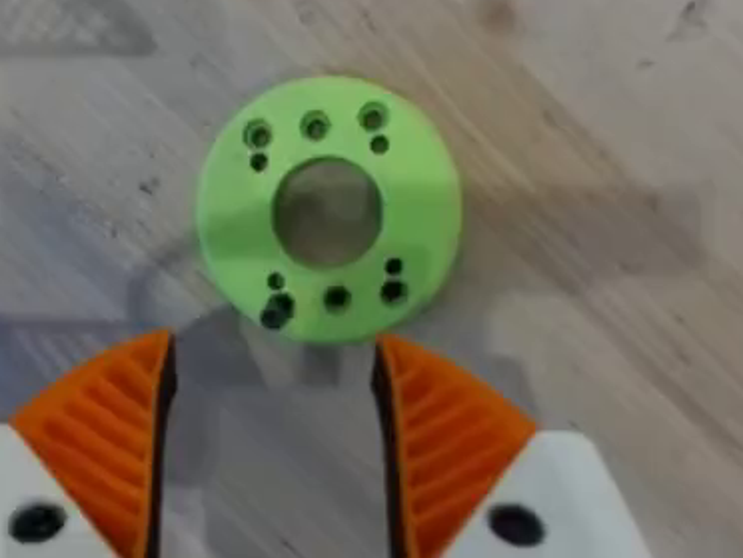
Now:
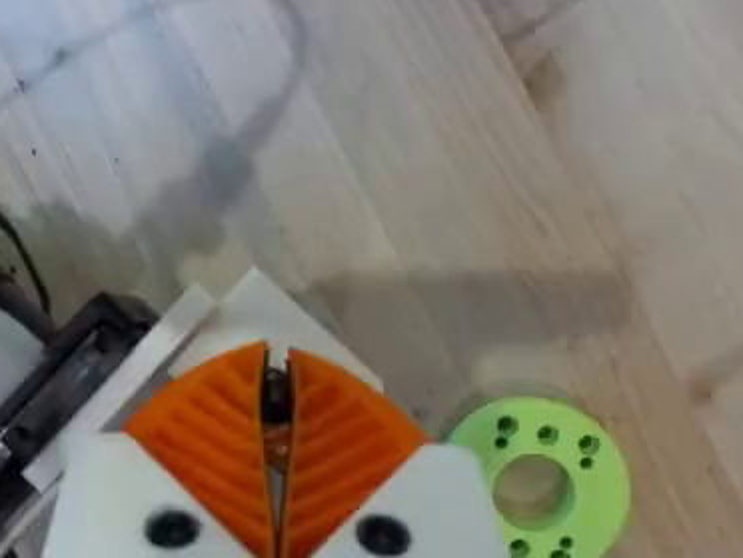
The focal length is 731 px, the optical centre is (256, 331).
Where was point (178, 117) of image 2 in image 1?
out of view
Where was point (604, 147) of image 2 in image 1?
out of view
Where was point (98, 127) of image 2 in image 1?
out of view
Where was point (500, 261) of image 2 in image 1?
out of view
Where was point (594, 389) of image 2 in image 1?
[355, 62]
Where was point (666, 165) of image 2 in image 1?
out of view
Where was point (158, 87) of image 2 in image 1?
out of view
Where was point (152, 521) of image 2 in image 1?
on the gripper
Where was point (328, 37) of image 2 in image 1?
out of view
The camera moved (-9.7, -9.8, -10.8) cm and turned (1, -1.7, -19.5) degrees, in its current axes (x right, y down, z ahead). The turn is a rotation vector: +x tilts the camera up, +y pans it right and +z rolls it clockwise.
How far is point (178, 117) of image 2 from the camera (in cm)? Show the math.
Match in image 1: out of view, so can't triangulate
Estimated depth ≈ 38.0 cm
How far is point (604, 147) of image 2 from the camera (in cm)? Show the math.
Match in image 1: out of view, so can't triangulate
Estimated depth ≈ 34.9 cm
